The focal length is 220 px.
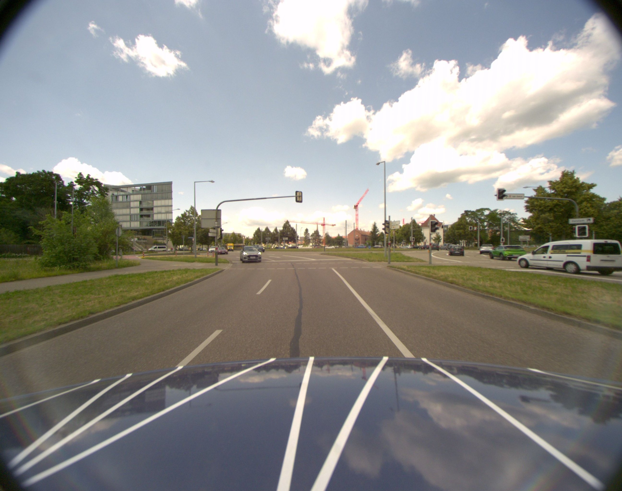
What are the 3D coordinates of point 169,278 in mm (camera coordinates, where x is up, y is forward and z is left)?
(-1533, 10867, 7100)

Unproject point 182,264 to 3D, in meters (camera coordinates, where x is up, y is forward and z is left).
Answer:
(-1.52, 19.90, 11.80)

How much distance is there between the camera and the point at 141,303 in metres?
6.43

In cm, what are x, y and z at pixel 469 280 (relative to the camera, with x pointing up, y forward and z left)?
(-128, 856, -616)

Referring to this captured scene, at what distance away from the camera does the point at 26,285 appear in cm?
911

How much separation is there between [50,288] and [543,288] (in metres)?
17.8

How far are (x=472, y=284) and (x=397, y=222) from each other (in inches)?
1044

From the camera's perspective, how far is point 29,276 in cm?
1037

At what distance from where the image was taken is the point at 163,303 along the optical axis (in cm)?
682

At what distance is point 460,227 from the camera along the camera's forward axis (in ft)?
227

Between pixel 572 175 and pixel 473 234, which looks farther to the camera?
pixel 473 234

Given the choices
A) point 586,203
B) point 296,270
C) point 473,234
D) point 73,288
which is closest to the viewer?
point 73,288

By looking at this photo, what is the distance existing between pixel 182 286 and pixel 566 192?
38584mm

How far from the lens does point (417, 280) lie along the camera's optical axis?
9.21 meters

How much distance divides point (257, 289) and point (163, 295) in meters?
3.09

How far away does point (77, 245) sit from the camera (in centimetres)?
1214

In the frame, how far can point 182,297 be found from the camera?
24.6 ft

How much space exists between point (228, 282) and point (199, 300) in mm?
3377

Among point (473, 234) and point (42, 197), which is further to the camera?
point (473, 234)

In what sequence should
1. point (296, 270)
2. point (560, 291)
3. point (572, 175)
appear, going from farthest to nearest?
point (572, 175), point (296, 270), point (560, 291)

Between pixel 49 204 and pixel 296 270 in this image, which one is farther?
pixel 49 204

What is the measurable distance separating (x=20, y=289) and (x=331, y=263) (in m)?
16.4

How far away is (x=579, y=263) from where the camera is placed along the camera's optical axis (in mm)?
10593
